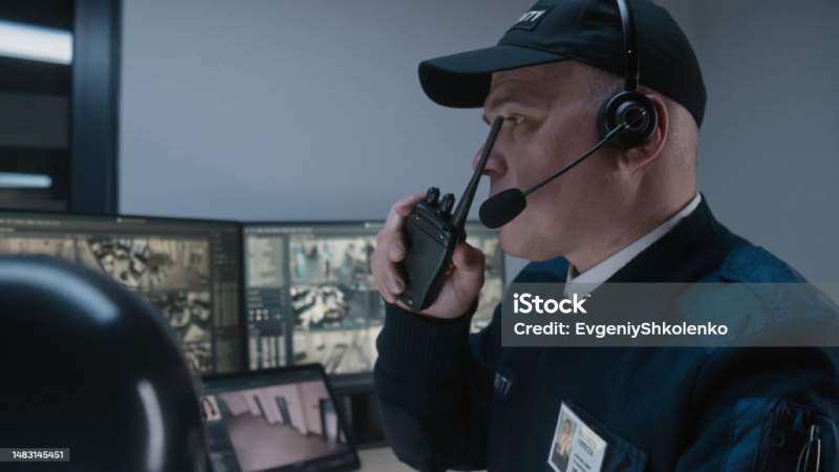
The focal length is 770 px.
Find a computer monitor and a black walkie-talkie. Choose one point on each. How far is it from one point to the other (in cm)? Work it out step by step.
Computer monitor: at (329, 293), depth ≈ 133.4 cm
Black walkie-talkie: at (437, 235), depth ≈ 81.1 cm
Offset across the image ≈ 20.0 cm
Depth offset = 133.4 - 81.1 = 52.3 cm
Distance = sqrt(offset across the image^2 + depth offset^2) = sqrt(20.0^2 + 52.3^2) = 56.0 cm
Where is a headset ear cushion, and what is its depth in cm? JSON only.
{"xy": [626, 112], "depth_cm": 72.1}
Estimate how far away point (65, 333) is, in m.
0.321
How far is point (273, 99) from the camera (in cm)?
142.6
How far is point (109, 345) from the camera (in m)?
0.324
